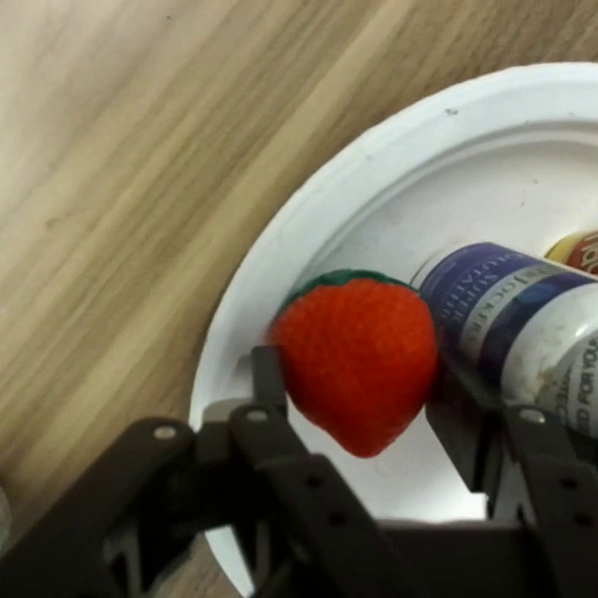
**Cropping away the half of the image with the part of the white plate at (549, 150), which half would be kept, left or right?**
Left

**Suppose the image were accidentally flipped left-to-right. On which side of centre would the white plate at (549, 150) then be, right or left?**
Left

